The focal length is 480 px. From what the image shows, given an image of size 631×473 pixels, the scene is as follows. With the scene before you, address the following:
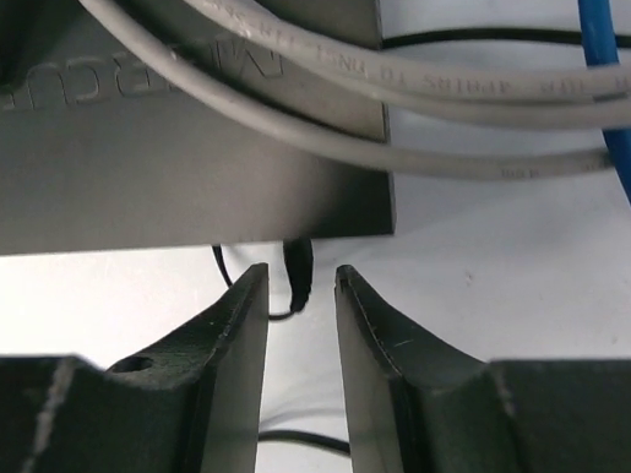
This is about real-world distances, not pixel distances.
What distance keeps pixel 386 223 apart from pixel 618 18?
0.278 feet

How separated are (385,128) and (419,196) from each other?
3.8cm

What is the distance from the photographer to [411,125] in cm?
14.7

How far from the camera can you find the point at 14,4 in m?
0.132

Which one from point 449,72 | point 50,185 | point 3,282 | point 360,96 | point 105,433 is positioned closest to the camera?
point 105,433

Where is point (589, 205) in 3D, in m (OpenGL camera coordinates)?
(0.083, 0.009, -0.145)

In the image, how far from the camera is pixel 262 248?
0.544 feet

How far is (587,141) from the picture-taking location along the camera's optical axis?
0.140 meters

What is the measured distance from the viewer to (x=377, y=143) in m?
0.120

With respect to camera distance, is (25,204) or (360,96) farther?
(25,204)

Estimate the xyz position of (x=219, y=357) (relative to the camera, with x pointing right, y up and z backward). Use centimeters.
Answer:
(-1.6, -2.0, -7.9)

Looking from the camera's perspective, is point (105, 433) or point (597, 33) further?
point (597, 33)

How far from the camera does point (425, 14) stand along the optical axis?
0.138 meters

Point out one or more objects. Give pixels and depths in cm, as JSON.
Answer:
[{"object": "small black plug", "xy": [299, 265], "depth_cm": 15.6}]

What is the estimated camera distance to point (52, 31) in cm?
13.2

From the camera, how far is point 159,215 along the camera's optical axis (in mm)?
144

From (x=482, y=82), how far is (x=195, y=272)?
0.119 m

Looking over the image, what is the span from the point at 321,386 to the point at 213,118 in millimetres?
105
